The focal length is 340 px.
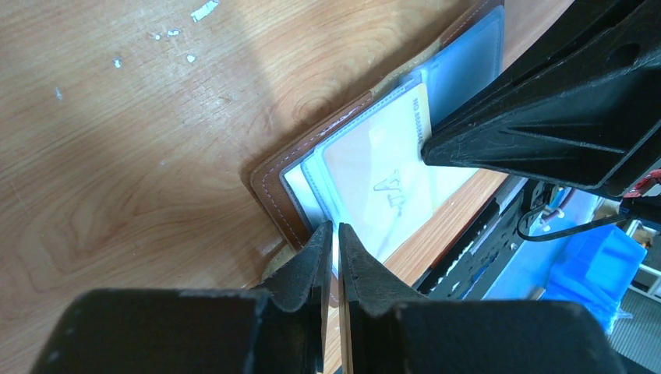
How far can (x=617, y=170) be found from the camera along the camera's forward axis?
0.15 meters

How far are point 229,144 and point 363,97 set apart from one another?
0.06 metres

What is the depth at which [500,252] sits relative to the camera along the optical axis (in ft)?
1.19

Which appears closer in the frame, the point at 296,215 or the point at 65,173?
the point at 65,173

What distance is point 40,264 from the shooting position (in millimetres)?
87

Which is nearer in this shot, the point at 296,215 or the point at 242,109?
the point at 242,109

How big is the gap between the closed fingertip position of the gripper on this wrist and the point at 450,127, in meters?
0.07

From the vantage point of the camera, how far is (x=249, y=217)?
0.13 m

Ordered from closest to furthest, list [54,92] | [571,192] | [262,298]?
[262,298] → [54,92] → [571,192]

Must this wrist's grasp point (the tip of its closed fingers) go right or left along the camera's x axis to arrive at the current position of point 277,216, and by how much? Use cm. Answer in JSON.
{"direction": "left", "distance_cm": 2.1}

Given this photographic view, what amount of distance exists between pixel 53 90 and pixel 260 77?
0.176 feet

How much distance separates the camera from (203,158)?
0.348 ft

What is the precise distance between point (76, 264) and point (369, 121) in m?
0.11

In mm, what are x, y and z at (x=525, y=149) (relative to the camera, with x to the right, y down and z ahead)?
(87, -19, 155)

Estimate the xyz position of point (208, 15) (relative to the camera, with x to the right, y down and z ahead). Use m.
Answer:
(-0.035, -0.048, 0.092)

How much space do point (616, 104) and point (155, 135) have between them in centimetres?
17.0

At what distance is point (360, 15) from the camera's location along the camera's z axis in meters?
0.13

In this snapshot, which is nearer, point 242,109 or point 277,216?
point 242,109

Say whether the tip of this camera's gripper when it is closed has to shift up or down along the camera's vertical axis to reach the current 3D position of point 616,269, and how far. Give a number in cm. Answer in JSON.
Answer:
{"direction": "down", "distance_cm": 14.1}

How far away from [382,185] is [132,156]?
10.3 cm

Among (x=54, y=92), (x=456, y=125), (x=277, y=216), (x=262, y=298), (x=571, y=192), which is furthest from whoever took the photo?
(x=571, y=192)

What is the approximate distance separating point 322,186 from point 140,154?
0.215 ft

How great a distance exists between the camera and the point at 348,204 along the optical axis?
15.0 centimetres

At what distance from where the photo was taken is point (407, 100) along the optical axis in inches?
5.73

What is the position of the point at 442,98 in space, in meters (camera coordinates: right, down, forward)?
(0.052, -0.045, 0.165)

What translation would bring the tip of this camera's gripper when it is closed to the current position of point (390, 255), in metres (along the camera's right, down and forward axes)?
(0.035, 0.023, 0.058)

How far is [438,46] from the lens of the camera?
6.02 inches
